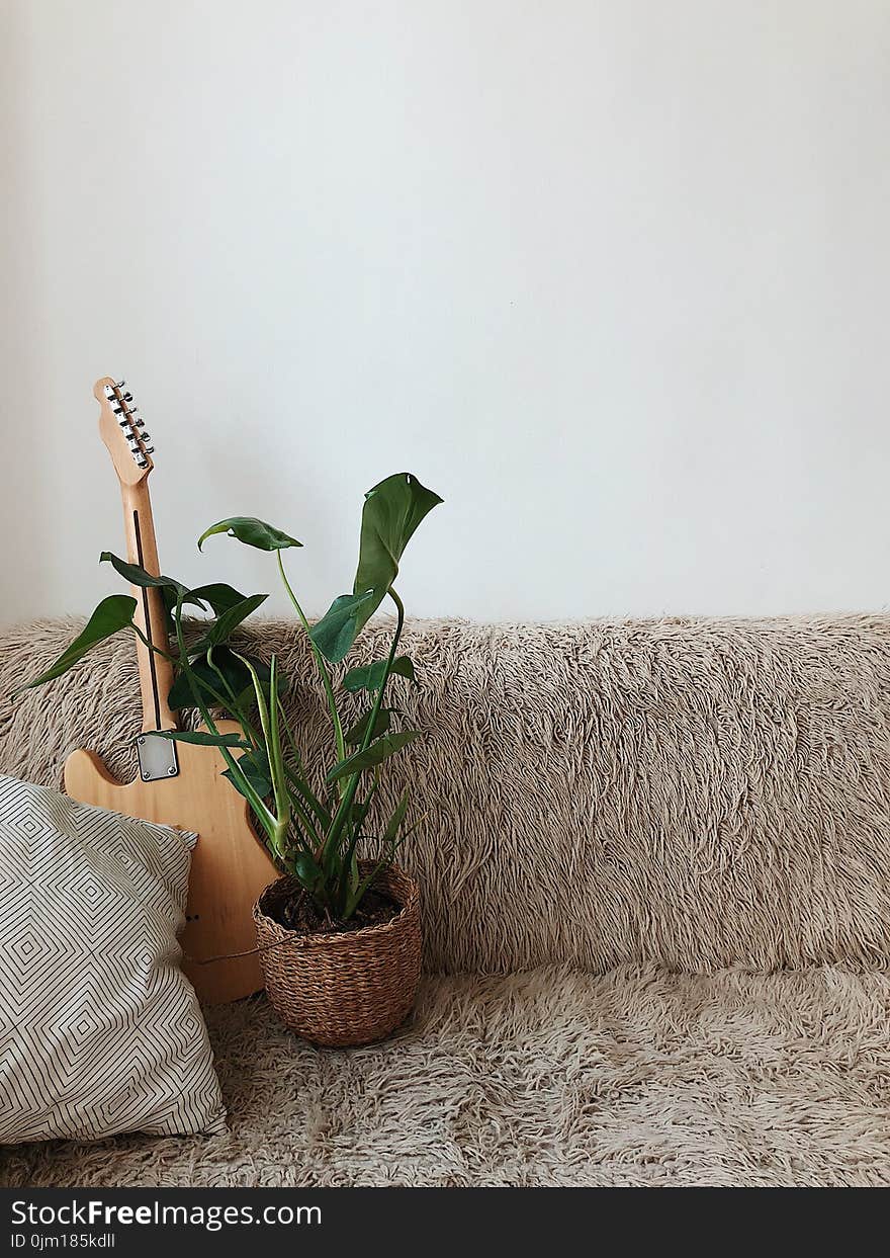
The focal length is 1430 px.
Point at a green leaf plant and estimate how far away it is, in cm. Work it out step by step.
Location: (258, 694)
Edge pixels: (247, 517), (341, 921)
Size in pixels = √((341 − 247)² + (921 − 517)²) = 415 px
Actual size ≈ 61.4 cm
Depth = focal length × actual size ÷ size in pixels = 1430 × 61.4 ÷ 415 = 211.6 cm
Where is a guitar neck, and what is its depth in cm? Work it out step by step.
Location: (149, 606)
Edge pixels: (136, 483), (161, 728)
Size in pixels = √((161 − 136)² + (728 − 483)²) = 246 px
Actual size ≈ 38.5 cm
Depth = focal length × actual size ÷ size in pixels = 1430 × 38.5 ÷ 246 = 223.8 cm
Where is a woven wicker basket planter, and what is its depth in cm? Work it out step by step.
Location: (343, 969)
Edge pixels: (267, 989), (420, 948)
Size in pixels = √((420 − 267)² + (989 − 948)²) = 158 px
Actual size ≈ 22.9 cm
Depth = focal length × actual size ÷ size in pixels = 1430 × 22.9 ÷ 158 = 207.3 cm
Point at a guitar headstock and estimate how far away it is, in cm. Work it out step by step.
Location: (123, 430)
Edge pixels: (106, 376), (138, 483)
Size in pixels = √((138 − 106)² + (483 − 376)²) = 112 px
Actual size ≈ 17.5 cm
Depth = focal length × actual size ÷ size in pixels = 1430 × 17.5 ÷ 112 = 223.4 cm
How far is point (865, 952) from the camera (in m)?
2.348
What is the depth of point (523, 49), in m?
2.418
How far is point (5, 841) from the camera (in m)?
1.921
